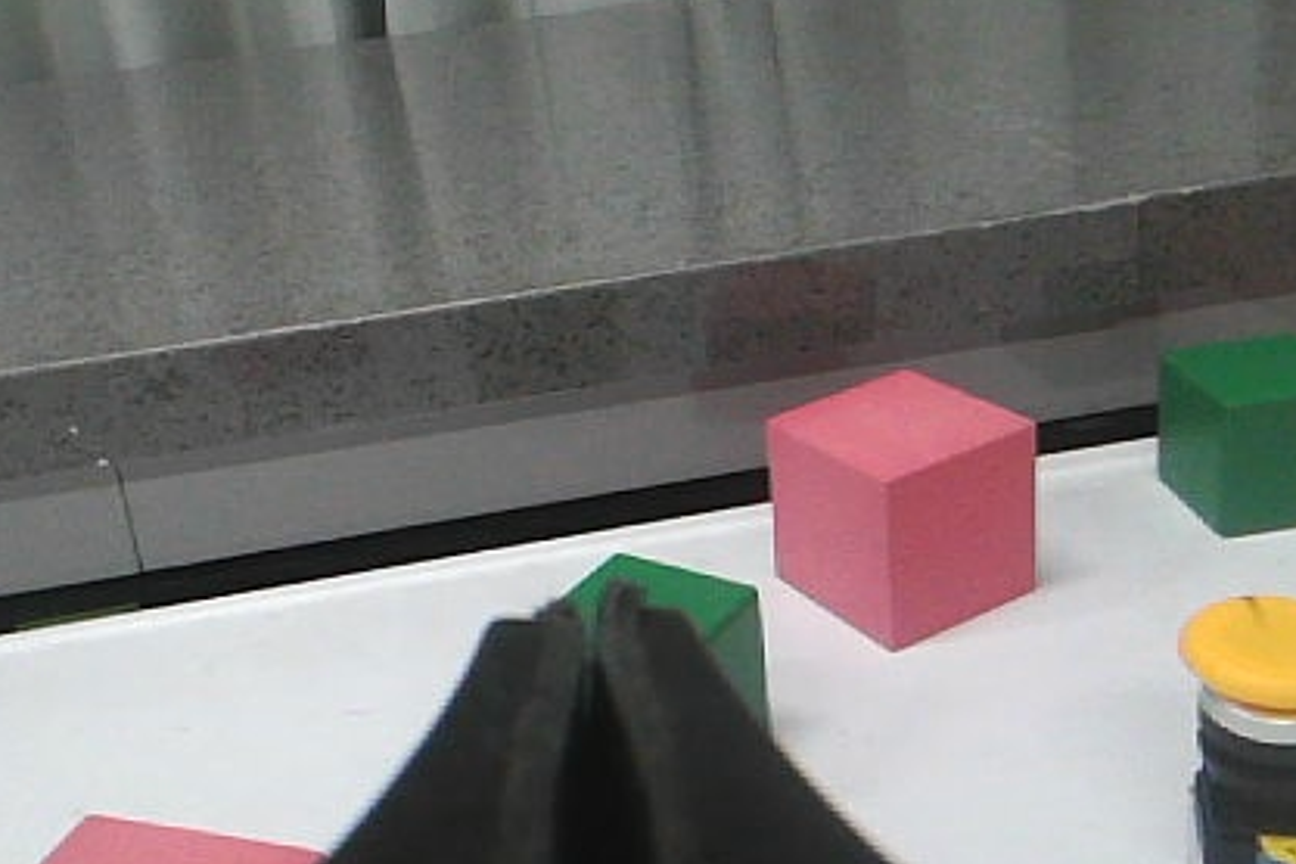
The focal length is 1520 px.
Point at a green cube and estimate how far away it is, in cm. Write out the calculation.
Position in the image: (1260, 414)
Edges: (1266, 337), (1266, 529)
Apparent span = 529 - 337 = 192 px
True span: about 6.6 cm
Distance from the camera = focal length * true span / apparent span = 1520 * 6.6 / 192 = 52.2 cm
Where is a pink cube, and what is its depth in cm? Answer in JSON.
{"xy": [902, 477], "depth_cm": 44.9}
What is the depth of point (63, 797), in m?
0.45
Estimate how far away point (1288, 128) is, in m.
0.60
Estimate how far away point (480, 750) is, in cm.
9.5
